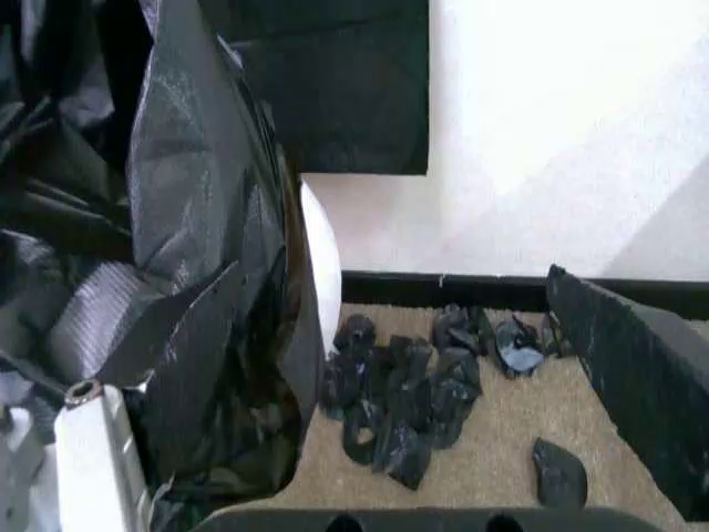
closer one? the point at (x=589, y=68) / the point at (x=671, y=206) the point at (x=589, y=68)
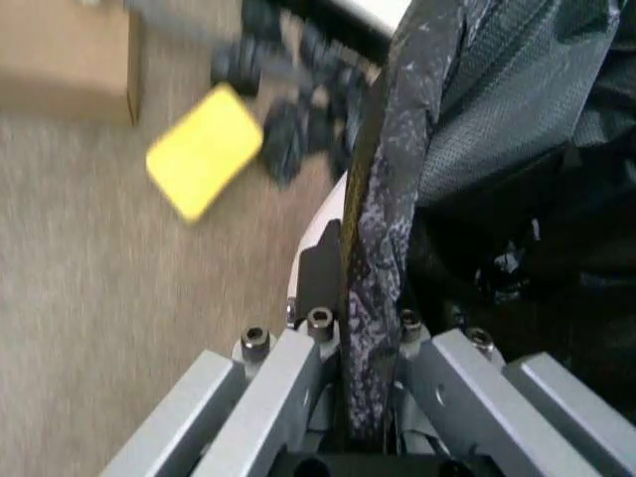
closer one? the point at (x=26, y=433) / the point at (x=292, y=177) the point at (x=26, y=433)
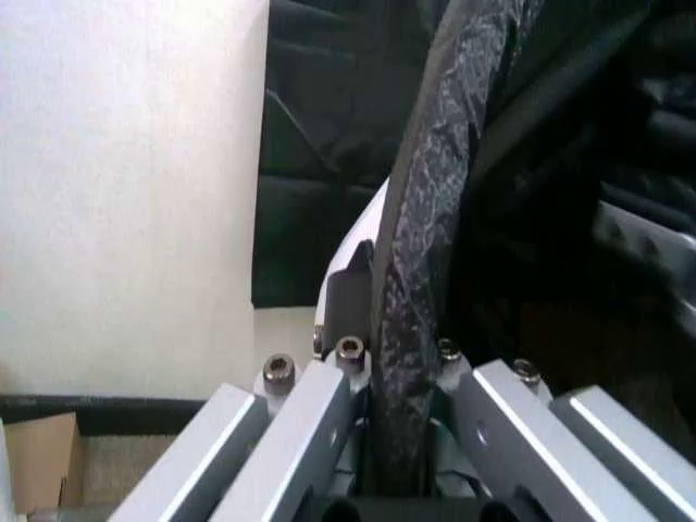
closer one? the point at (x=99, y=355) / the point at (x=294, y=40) the point at (x=294, y=40)
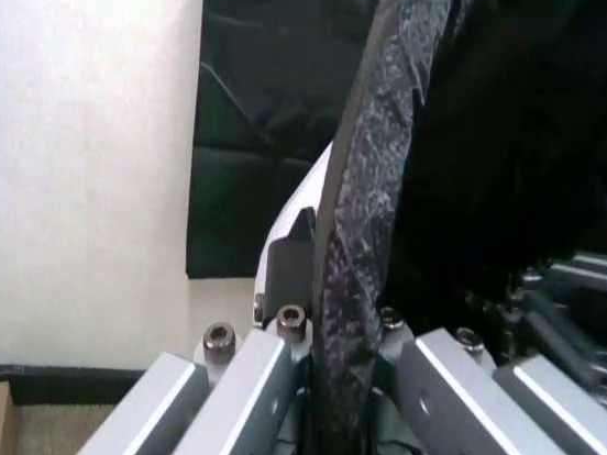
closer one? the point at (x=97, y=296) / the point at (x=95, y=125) the point at (x=95, y=125)
